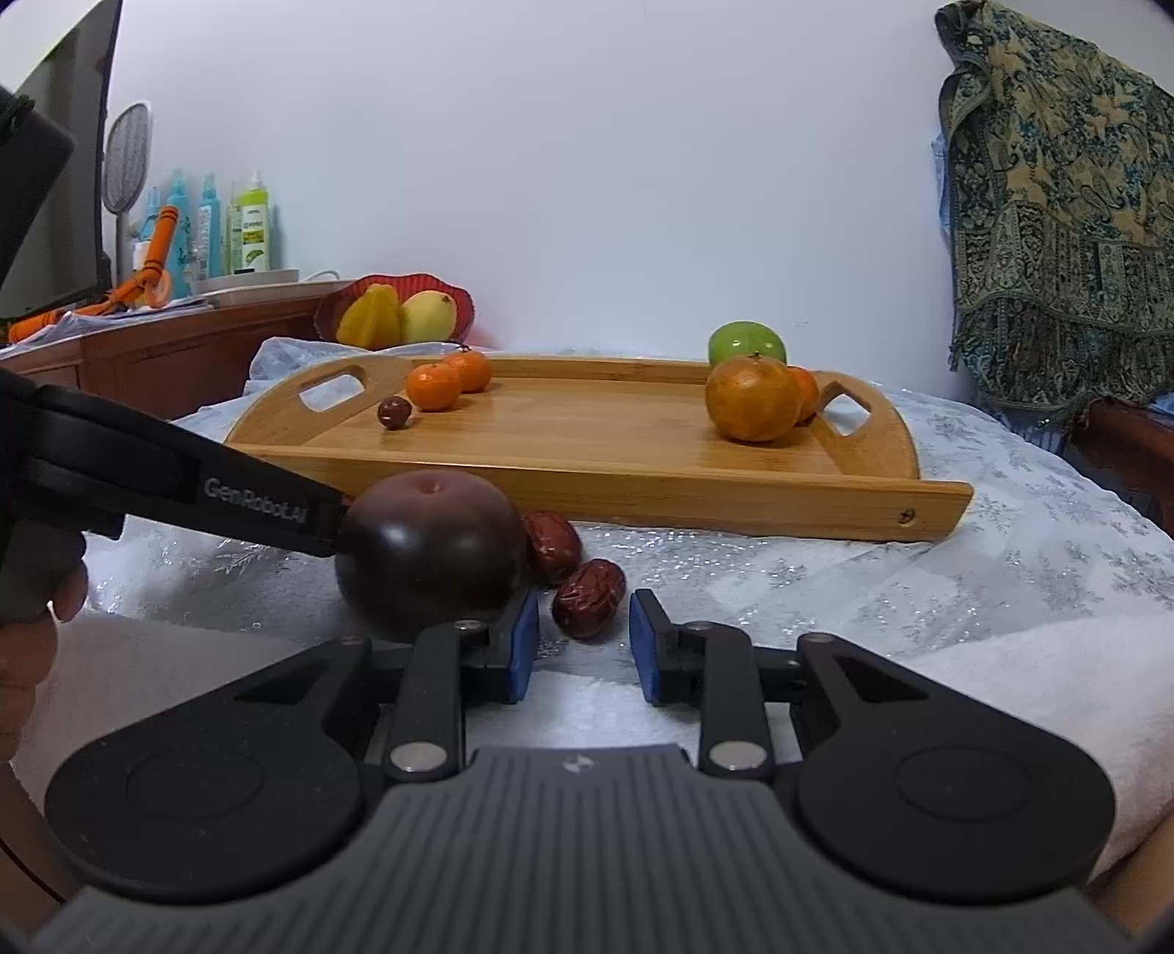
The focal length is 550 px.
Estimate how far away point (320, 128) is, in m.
0.756
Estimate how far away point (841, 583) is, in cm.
17.9
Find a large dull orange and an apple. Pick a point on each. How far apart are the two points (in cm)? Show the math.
Large dull orange: pixel (752, 392), depth ≈ 27.3 cm
Apple: pixel (735, 339), depth ≈ 35.5 cm
Difference across the image ≈ 5.1 cm
Depth difference = 35.5 − 27.3 = 8.2 cm
Total distance = √(difference across the image² + depth difference²) = √(5.1² + 8.2²) = 9.7 cm
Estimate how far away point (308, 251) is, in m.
0.836
